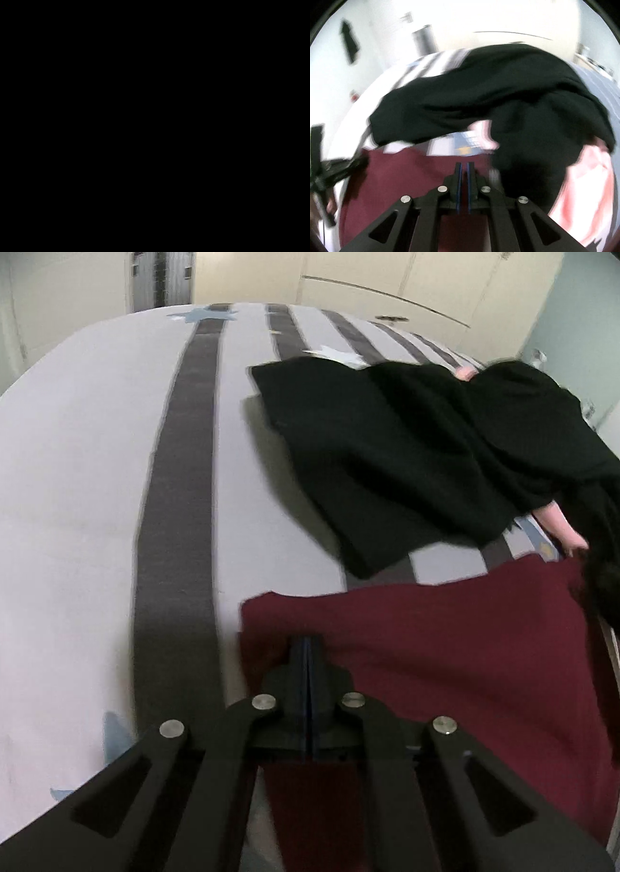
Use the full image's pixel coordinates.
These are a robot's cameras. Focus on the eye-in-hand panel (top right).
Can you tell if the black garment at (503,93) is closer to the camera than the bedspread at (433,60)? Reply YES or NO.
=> YES.
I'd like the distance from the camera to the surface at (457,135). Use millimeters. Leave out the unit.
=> 194
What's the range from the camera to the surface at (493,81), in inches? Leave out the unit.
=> 5.6
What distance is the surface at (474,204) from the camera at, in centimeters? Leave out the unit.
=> 6.9
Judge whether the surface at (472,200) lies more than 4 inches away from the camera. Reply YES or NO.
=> NO.
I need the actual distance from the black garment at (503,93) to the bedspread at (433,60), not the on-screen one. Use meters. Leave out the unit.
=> 0.454
